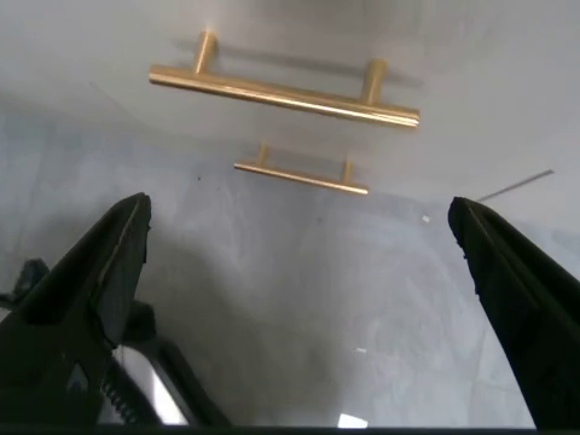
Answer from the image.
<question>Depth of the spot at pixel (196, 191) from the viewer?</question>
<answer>Approximately 64.9 centimetres.</answer>
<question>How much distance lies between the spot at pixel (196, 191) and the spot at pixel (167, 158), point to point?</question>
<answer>Somewhere around 8.0 centimetres.</answer>
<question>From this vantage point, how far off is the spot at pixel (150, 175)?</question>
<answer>Around 66.3 centimetres.</answer>
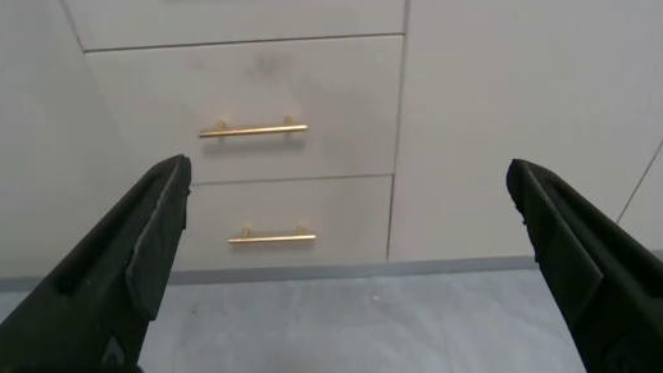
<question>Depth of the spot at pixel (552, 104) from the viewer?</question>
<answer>Approximately 55.7 centimetres.</answer>
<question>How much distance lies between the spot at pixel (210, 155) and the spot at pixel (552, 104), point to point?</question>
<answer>Somewhere around 47.1 centimetres.</answer>
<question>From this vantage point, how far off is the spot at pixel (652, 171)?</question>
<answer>Around 65.9 centimetres.</answer>
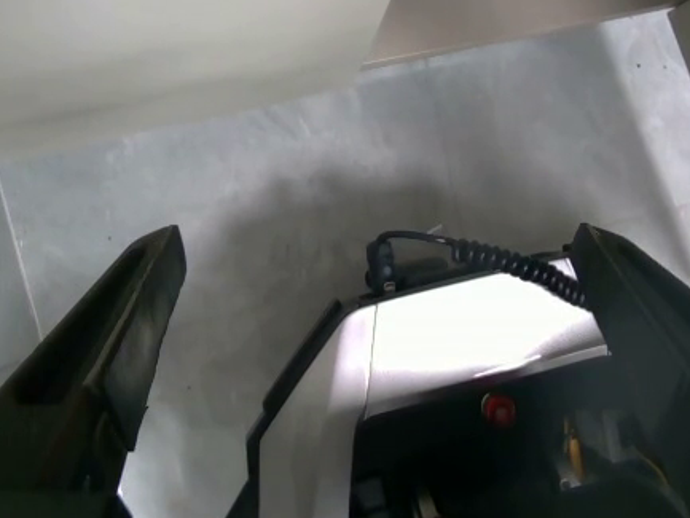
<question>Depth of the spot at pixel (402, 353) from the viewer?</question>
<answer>Approximately 45.1 centimetres.</answer>
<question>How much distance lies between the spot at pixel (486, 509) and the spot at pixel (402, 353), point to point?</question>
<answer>Somewhere around 18.5 centimetres.</answer>
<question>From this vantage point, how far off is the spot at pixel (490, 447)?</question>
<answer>Around 48.3 centimetres.</answer>
